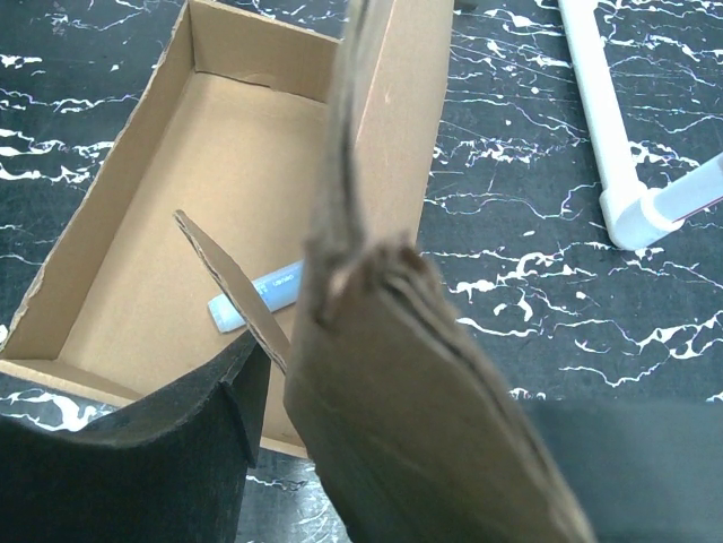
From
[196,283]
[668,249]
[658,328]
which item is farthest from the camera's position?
[668,249]

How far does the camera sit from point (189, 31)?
33.7 centimetres

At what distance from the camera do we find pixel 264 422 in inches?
2.88

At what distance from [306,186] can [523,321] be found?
184mm

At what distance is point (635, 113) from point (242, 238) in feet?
1.213

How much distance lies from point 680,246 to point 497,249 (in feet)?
0.531

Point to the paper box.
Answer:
[403,386]

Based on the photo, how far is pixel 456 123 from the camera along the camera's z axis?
1.335ft

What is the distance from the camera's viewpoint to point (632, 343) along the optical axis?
36.6 cm

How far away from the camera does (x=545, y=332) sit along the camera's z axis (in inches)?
13.97

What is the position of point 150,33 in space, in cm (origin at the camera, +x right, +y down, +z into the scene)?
(-16.7, -18.8, 38.0)

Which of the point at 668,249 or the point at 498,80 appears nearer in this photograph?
the point at 668,249

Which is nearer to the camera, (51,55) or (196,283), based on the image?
(196,283)

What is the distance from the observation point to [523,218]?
15.20 inches

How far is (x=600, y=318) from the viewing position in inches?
14.49

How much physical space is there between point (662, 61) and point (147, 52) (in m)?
0.472

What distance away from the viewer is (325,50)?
339mm

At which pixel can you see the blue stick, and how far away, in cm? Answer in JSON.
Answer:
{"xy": [281, 284], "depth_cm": 31.0}

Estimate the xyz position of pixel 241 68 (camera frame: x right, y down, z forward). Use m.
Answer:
(-0.090, -0.152, 0.364)
